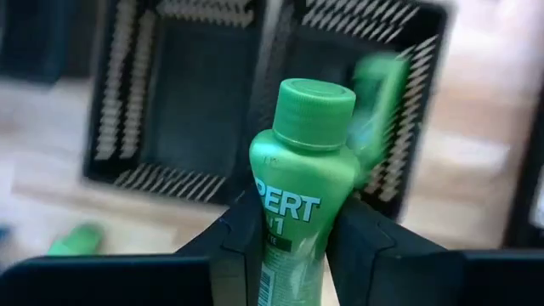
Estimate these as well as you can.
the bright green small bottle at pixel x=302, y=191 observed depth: 7.6 centimeters
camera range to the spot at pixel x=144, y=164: 23.3 centimeters
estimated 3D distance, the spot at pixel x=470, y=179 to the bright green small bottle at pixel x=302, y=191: 23.1 centimeters
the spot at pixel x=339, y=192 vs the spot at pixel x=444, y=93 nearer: the spot at pixel x=339, y=192
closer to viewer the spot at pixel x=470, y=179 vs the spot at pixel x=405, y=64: the spot at pixel x=405, y=64
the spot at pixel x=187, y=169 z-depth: 23.9 centimeters
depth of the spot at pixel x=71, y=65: 24.0 centimeters
